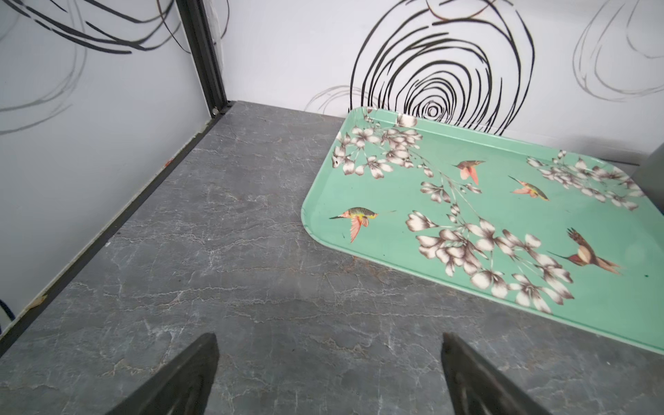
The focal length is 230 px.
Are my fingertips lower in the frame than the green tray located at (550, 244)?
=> yes
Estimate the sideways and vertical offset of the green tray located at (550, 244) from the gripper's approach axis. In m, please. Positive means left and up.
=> [-0.264, -0.071]
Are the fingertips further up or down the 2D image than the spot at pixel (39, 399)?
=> up
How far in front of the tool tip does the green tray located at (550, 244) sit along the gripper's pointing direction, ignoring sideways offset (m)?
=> 0.168
